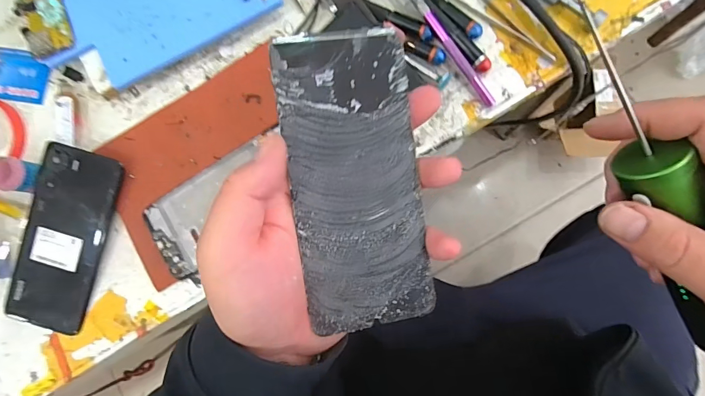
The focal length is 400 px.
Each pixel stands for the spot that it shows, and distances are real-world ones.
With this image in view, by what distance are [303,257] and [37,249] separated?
11.59 inches

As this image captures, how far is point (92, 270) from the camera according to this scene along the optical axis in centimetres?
36.3

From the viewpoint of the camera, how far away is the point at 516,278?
53.4 centimetres

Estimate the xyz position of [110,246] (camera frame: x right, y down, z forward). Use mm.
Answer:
(-222, 45, 365)

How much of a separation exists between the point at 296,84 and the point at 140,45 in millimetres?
234

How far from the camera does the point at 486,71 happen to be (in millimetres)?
338

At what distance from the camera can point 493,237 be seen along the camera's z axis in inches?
39.47

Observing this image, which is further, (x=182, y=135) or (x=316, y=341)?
(x=182, y=135)

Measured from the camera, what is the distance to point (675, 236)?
176 millimetres

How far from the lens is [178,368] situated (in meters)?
0.233

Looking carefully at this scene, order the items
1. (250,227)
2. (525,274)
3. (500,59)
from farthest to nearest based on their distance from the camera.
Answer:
(525,274)
(500,59)
(250,227)

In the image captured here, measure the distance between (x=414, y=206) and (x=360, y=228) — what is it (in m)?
0.033

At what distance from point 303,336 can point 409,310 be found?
0.198 feet

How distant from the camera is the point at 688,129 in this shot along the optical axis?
6.99 inches

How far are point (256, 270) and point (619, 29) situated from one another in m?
0.354

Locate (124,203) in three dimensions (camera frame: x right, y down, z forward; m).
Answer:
(-0.208, 0.005, 0.362)

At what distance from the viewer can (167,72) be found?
379 mm

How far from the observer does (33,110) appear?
39.2cm

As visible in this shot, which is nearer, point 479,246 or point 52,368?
point 52,368

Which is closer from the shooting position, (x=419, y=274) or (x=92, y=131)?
(x=419, y=274)

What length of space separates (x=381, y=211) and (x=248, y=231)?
7.3 cm

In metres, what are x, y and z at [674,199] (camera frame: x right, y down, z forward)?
(0.152, 0.001, 0.187)

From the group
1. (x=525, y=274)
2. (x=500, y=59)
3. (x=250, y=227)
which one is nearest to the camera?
(x=250, y=227)
